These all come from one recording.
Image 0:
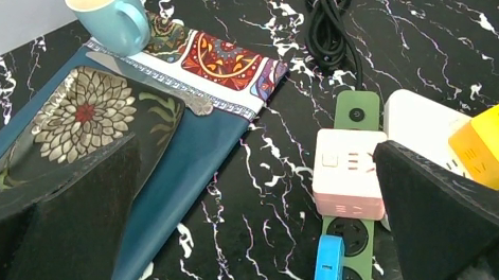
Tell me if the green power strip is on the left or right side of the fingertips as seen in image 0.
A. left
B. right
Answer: B.
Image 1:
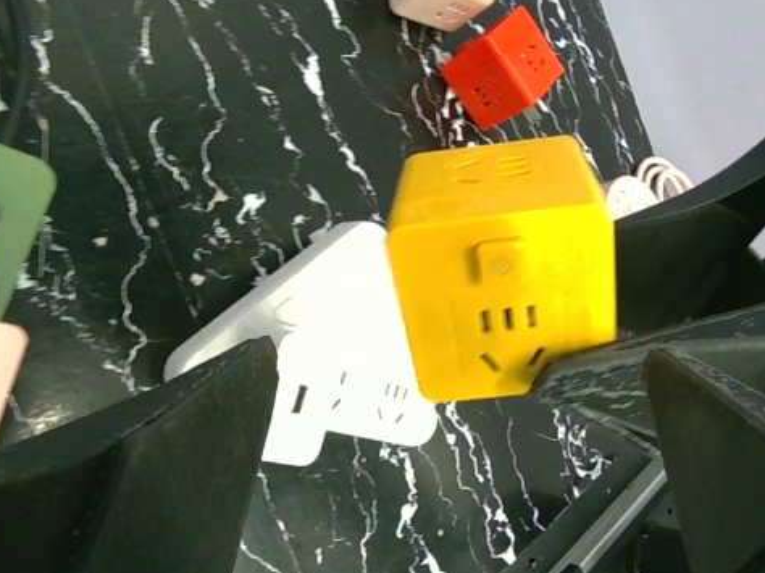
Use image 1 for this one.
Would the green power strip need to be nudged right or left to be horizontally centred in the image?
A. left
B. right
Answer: B.
